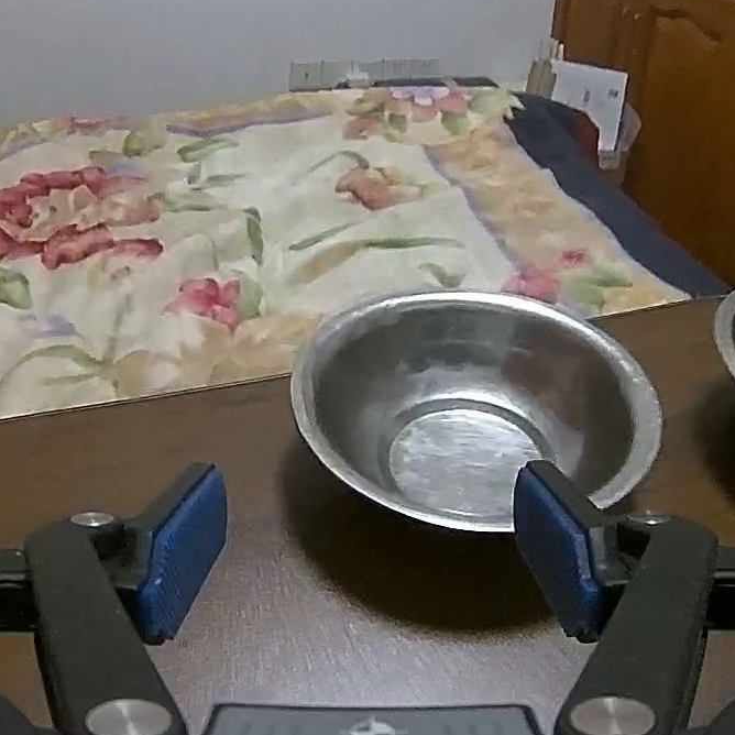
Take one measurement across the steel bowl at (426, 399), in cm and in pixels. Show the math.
Real span: about 12.8 cm
Edge pixels: (293, 404), (661, 420)
Span in pixels = sqrt((661 - 293)^2 + (420 - 404)^2) = 368 px
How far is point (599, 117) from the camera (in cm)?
191.6
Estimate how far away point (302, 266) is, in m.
0.929
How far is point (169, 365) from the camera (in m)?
0.759
